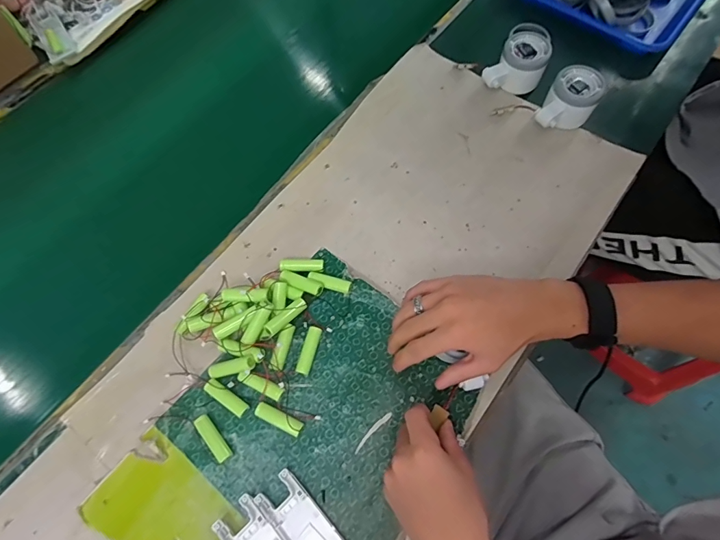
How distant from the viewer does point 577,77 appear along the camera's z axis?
19.40 inches

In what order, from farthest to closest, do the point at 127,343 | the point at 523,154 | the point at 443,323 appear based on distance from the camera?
1. the point at 523,154
2. the point at 127,343
3. the point at 443,323

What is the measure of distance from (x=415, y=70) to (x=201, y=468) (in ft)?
1.798

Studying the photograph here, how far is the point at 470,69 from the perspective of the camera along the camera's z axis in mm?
564

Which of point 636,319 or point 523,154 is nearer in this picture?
point 636,319

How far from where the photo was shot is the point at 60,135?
610 millimetres

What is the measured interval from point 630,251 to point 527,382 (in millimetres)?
269

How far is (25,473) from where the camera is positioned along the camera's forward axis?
15.76 inches

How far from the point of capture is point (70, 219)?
1.976 feet

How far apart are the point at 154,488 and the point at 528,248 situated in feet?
1.492

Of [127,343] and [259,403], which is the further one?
[127,343]

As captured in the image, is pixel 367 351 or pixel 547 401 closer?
pixel 367 351

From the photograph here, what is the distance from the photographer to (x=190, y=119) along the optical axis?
0.693 m

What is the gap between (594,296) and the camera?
0.345 m

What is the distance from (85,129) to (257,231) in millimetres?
360

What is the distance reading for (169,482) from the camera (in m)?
0.393

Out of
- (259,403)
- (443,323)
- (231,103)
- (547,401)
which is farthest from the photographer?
(231,103)

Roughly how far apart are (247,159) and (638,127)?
598 mm

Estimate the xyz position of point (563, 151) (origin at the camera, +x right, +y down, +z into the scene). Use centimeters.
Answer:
(25.3, -14.7, 51.0)

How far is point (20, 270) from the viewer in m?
0.567

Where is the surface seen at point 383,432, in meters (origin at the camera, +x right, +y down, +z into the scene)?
(0.023, 0.158, 0.403)

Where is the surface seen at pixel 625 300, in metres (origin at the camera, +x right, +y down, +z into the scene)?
(0.228, 0.026, 0.352)

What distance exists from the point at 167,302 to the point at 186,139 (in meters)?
0.344
